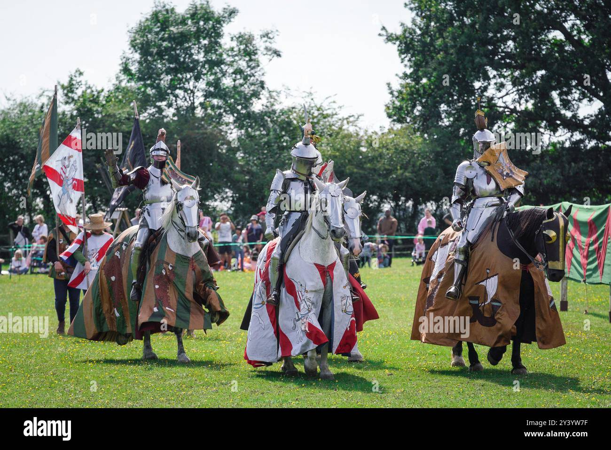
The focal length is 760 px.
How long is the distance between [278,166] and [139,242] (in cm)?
3560

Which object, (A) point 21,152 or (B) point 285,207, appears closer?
(B) point 285,207

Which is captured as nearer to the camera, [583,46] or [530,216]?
[530,216]

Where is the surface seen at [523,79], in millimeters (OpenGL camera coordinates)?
(10308, 6846, -35781)

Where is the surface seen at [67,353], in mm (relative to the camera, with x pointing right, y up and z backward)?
(-4002, -2157, -12766)

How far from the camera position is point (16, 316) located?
1806 cm

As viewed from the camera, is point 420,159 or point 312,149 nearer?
point 312,149

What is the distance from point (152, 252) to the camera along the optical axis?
12.0 metres

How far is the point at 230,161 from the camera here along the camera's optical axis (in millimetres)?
46031

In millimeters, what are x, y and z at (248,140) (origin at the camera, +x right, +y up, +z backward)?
(-3674, 5442, -49156)

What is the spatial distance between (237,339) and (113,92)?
3902 centimetres

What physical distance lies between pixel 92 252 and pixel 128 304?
321 cm

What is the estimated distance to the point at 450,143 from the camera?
40.8 metres

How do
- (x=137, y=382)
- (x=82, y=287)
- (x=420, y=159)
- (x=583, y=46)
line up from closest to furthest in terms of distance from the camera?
(x=137, y=382), (x=82, y=287), (x=583, y=46), (x=420, y=159)

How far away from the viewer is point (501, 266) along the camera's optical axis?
34.0 ft

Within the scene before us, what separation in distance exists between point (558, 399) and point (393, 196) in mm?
28985

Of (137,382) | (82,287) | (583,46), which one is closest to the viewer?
(137,382)

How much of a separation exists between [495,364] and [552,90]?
2771 centimetres

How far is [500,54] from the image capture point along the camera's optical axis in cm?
3731

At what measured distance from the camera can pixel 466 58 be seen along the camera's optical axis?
122 ft

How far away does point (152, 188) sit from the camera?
40.5 ft

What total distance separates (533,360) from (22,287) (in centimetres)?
1911
